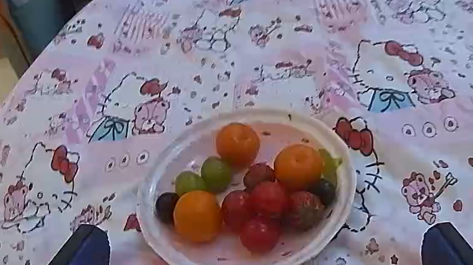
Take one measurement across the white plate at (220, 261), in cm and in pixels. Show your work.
True span ≈ 19.2 cm
Opposite edges: (140, 227), (350, 164)
Apparent span = √((350 - 140)² + (227 - 164)²) = 219 px
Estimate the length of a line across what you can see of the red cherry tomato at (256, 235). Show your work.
True span ≈ 3.2 cm
Opposite edges: (240, 235), (279, 235)
Apparent span = 279 - 240 = 39 px
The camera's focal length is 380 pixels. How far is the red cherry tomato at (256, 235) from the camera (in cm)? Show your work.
Distance = focal length × true span / apparent span = 380 × 3.2 / 39 = 31.2 cm
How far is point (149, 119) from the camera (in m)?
0.425
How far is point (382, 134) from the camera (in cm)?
34.8
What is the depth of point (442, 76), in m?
0.397
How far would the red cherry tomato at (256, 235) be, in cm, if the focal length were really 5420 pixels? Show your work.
Distance = focal length × true span / apparent span = 5420 × 3.2 / 39 = 444.7 cm
